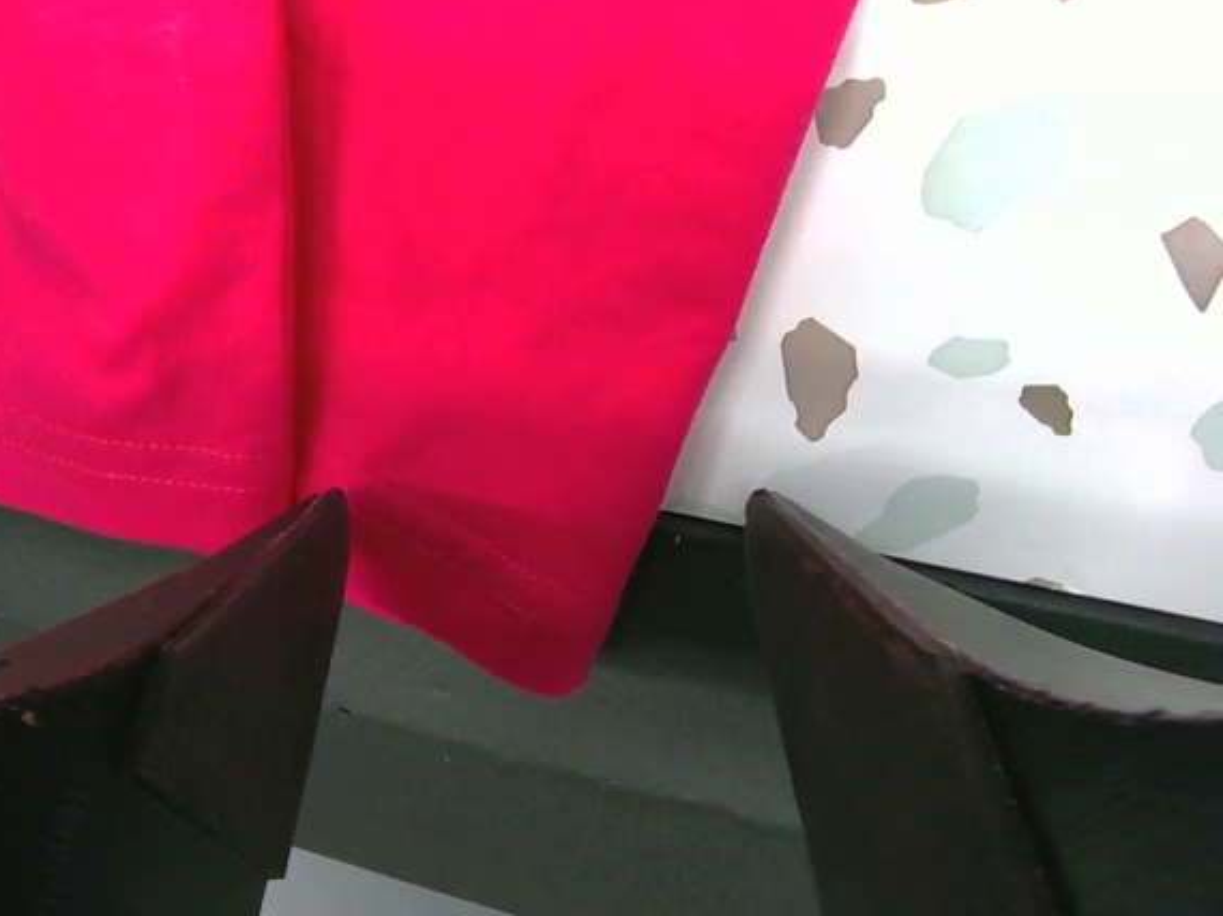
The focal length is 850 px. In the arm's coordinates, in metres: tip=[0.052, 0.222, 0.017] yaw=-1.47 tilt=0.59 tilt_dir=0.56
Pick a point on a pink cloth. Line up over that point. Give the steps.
Pink cloth: pixel (262, 196)
Where the gripper would land: (547, 513)
Offset right in the image ≈ -0.045 m
Offset up in the image ≈ 0.054 m
Image right, in the arm's axes = (cos(yaw), sin(yaw)) = (cos(-1.47), sin(-1.47)) = (0.101, -0.995)
Image up, in the arm's axes = (-sin(yaw), cos(yaw)) = (0.995, 0.101)
Move = offset right · image right + offset up · image up = -0.045 · (0.101, -0.995) + 0.054 · (0.995, 0.101) = (0.049, 0.050) m
New position = tip + move = (0.052, 0.222) + (0.049, 0.050) = (0.101, 0.272) m
Distance to move = √(0.049² + 0.050²) = 0.070 m
Lined up before the move (within 0.02 m)? 0.070 ≥ 0.02, so no
